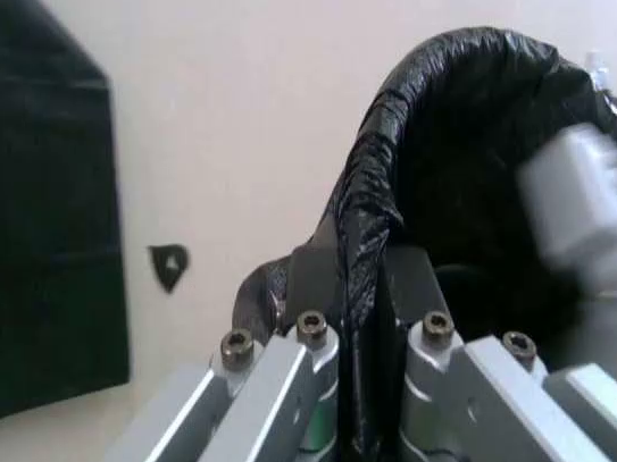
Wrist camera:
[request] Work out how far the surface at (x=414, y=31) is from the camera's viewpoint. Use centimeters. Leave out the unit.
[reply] 64.8
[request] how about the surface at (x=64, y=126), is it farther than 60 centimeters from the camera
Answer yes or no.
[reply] no
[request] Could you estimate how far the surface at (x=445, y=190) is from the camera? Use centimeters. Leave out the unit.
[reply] 17.7
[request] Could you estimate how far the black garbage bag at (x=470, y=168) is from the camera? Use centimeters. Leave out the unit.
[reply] 17.3
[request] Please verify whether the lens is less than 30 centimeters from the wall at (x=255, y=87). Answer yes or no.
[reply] no
